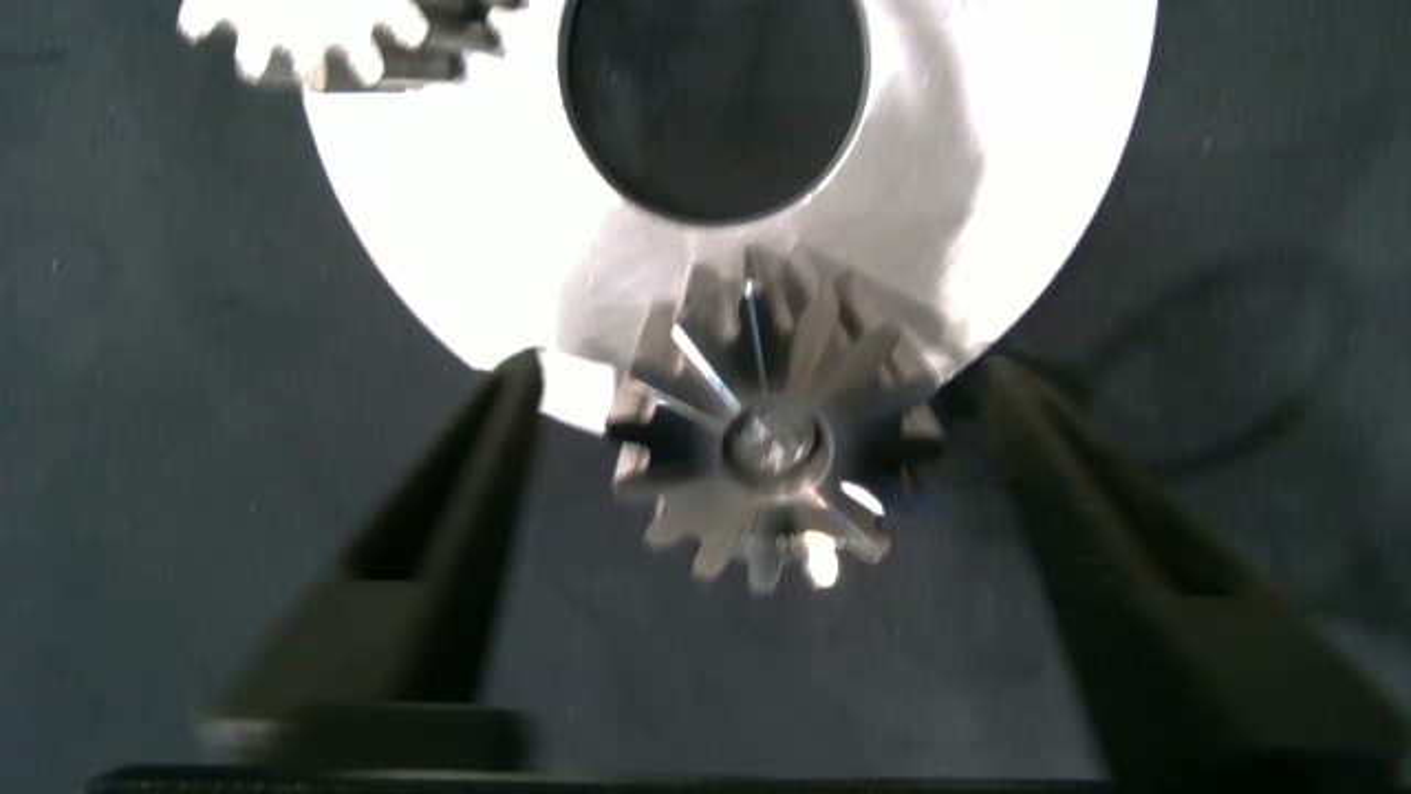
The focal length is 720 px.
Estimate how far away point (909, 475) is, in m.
0.116
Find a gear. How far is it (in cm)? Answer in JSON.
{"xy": [772, 411], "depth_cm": 10.9}
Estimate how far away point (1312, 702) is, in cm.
6.9
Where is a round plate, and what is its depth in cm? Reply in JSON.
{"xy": [525, 261], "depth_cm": 13.3}
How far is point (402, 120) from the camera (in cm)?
12.5
